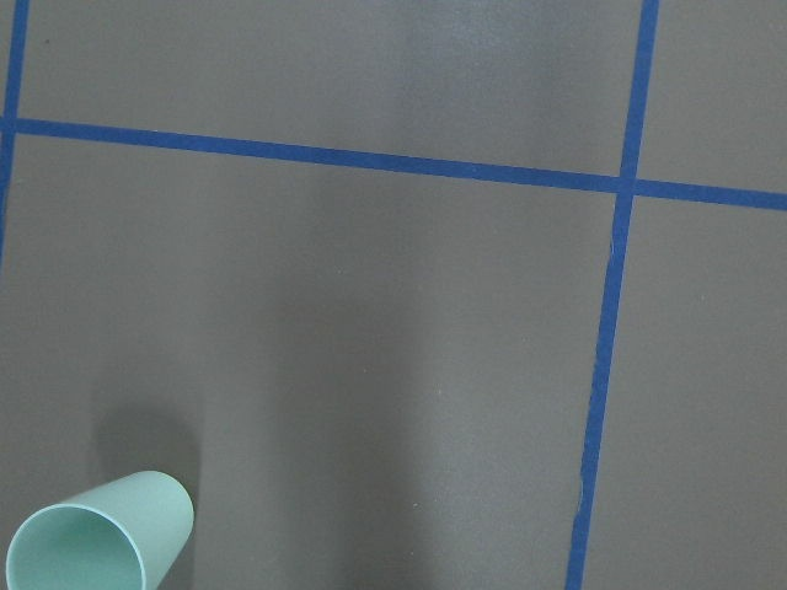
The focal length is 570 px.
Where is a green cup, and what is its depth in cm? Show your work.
Position in the image: (75, 553)
Opposite edges: (17, 530), (191, 530)
Span in the image = 191 − 17 = 174 px
True span ≈ 9.5 cm
Depth = focal length × true span ÷ span in the image = 570 × 9.5 ÷ 174 = 31.1 cm
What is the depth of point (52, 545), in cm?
31.7
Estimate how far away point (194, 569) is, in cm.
37.1
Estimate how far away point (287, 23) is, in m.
0.359
